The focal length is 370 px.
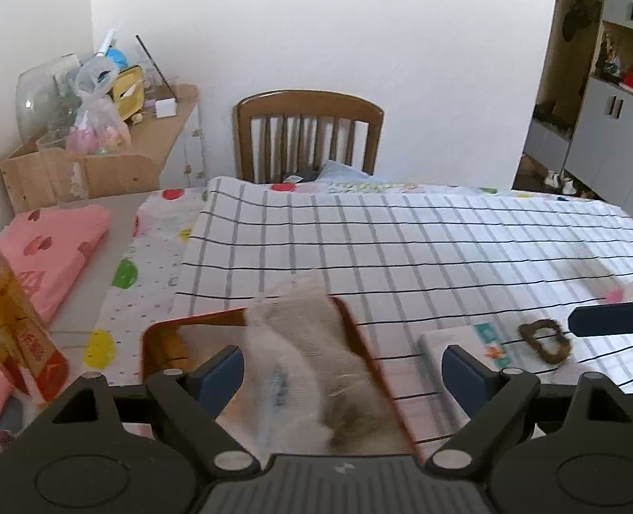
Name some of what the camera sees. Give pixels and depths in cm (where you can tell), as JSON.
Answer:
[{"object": "brown woven ring", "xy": [546, 341]}, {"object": "white packet", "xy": [476, 344]}, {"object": "wooden chair", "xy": [307, 135], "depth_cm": 117.2}, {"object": "red tin box", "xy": [364, 346], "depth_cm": 28.9}]

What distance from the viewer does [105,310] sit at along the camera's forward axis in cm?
37.8

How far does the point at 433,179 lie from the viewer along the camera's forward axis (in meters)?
1.406

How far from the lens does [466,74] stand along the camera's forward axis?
45.16 inches

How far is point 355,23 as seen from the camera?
39.61 inches

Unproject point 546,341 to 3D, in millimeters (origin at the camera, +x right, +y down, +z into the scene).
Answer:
(264, 98, 364)

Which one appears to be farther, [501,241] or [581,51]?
[581,51]

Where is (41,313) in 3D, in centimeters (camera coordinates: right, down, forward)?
(-32.7, 6.5, 34.9)

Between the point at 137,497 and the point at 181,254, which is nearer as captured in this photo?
the point at 137,497

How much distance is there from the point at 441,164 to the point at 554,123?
6.353 ft

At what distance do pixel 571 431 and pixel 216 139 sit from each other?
1264mm

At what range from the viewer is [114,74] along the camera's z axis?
0.447 metres

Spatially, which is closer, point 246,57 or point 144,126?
point 144,126

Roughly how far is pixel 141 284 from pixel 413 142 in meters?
1.139

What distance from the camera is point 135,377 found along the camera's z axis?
31.8 cm

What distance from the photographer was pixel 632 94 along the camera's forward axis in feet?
5.176

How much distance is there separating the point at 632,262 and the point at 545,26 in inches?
43.11

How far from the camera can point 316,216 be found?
0.545m
